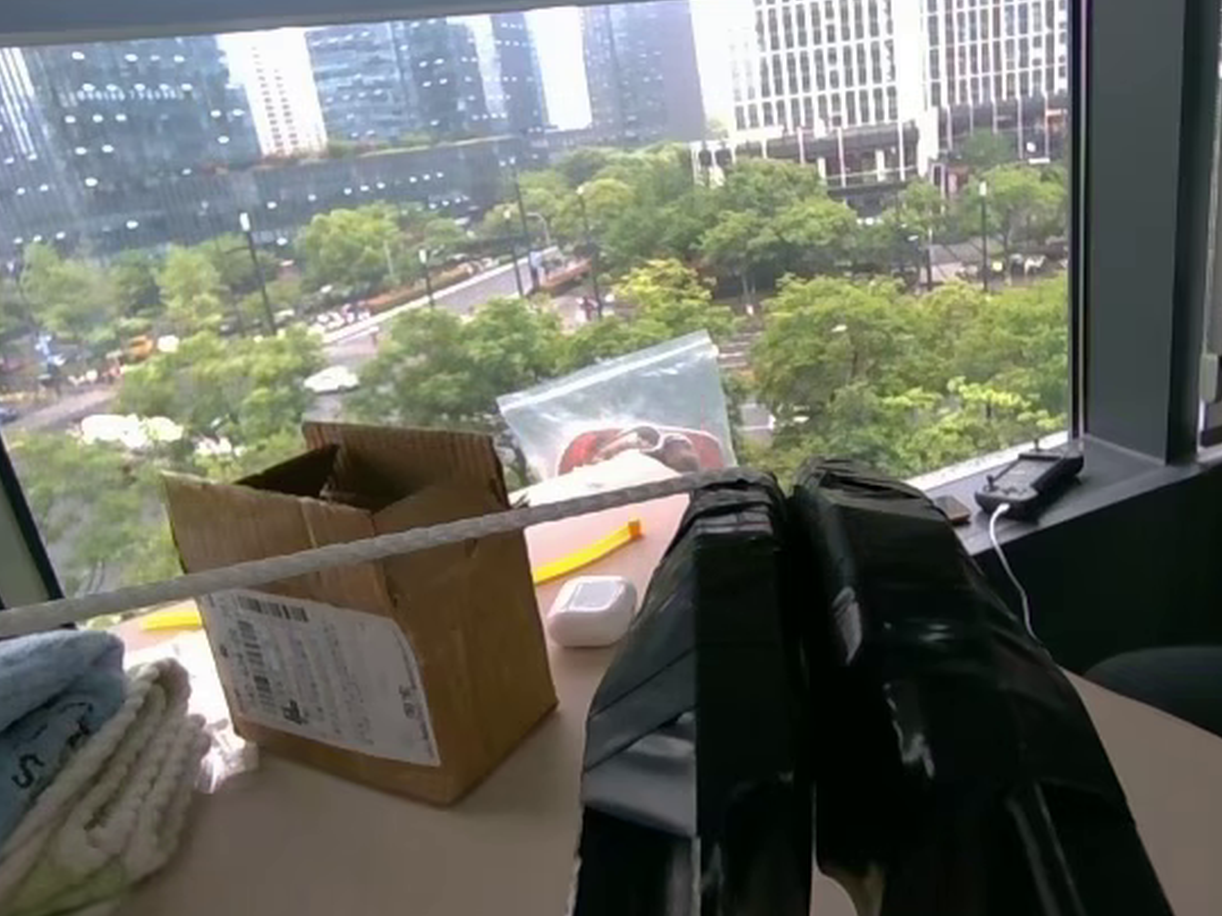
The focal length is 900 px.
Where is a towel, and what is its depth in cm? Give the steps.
Position in the image: (103, 826)
Edges: (48, 788), (155, 868)
Span in the image = sqrt((155 - 48)^2 + (868 - 788)^2) = 134 px
Real span: about 4.6 cm
Depth = focal length * real span / span in the image = 900 * 4.6 / 134 = 30.9 cm
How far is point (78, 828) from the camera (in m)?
0.298
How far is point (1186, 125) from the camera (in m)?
0.896
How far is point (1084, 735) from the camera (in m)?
0.060
